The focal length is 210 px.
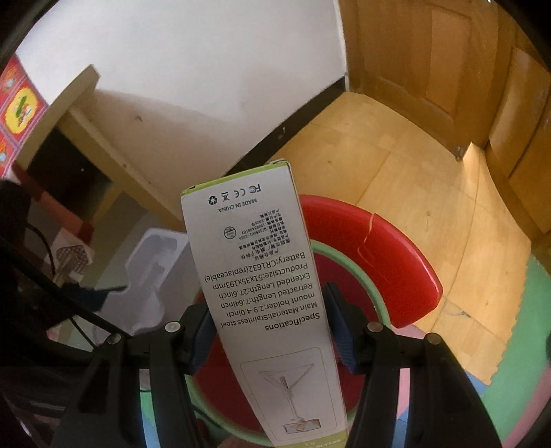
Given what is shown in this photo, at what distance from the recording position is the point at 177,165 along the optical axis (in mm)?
684

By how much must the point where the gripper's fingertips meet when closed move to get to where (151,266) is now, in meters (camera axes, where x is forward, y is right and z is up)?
(0.030, -0.109, 0.006)

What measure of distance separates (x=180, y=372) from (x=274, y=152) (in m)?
1.079

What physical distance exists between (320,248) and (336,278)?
44mm

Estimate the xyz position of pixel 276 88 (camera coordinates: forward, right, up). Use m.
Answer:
(0.810, 0.000, 0.649)

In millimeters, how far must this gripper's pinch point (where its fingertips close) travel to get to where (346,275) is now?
141

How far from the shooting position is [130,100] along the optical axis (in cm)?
42.4

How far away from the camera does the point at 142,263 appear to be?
154mm

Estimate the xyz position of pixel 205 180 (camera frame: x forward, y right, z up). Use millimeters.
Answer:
(817, -290, 209)

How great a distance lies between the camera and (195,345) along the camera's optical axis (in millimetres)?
70

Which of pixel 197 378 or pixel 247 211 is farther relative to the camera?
pixel 197 378

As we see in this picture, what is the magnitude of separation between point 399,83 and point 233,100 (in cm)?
90.5

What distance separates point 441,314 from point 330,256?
63.9 centimetres

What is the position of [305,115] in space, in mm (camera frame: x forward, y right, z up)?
(1049, 161, 641)

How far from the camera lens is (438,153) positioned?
2.614 feet

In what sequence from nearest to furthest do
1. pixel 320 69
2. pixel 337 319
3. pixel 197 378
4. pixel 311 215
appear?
pixel 337 319 < pixel 197 378 < pixel 311 215 < pixel 320 69

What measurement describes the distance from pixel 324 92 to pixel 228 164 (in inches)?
30.07

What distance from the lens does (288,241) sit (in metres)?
0.089

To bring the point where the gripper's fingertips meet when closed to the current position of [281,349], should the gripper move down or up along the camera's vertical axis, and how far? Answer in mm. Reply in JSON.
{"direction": "down", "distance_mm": 18}

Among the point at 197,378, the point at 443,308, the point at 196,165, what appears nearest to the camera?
the point at 197,378

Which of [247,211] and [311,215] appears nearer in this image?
[247,211]

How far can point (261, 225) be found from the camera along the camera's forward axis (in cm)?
8.8

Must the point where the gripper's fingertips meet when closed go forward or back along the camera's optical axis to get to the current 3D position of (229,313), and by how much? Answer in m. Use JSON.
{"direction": "back", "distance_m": 0.041}

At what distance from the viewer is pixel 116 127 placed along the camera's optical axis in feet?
1.442

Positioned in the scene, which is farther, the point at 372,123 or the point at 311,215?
the point at 372,123

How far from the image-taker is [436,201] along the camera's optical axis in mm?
707

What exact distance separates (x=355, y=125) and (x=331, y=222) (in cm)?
100.0
